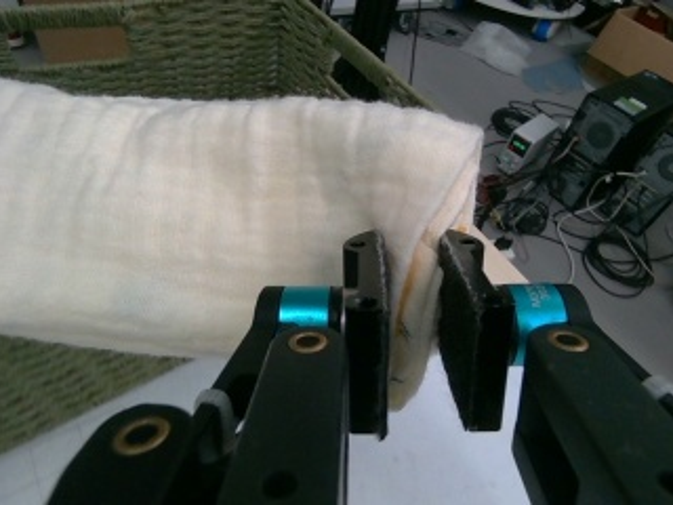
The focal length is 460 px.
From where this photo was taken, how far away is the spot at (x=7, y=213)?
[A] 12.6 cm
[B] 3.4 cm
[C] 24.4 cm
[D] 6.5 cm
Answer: A
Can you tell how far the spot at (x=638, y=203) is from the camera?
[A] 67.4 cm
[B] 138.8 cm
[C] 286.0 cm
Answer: B
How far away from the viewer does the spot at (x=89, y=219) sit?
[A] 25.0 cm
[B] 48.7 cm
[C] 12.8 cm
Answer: C
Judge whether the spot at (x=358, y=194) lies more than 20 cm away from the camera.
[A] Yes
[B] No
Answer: B
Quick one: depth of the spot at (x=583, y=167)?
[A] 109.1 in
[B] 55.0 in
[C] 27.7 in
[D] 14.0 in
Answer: B
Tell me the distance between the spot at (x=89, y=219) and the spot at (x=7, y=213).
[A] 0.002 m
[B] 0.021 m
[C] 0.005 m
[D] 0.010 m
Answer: B
